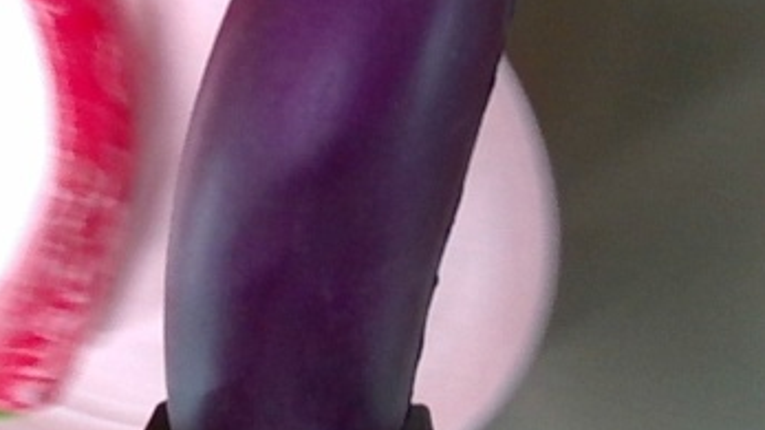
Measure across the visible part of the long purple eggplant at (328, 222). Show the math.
True size ≈ 3.5 cm
Edges: (179, 191), (442, 246)
Apparent size = √((442 - 179)² + (246 - 191)²) = 269 px
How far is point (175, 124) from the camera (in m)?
0.192
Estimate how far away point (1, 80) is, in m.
0.190
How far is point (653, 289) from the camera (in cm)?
20.2
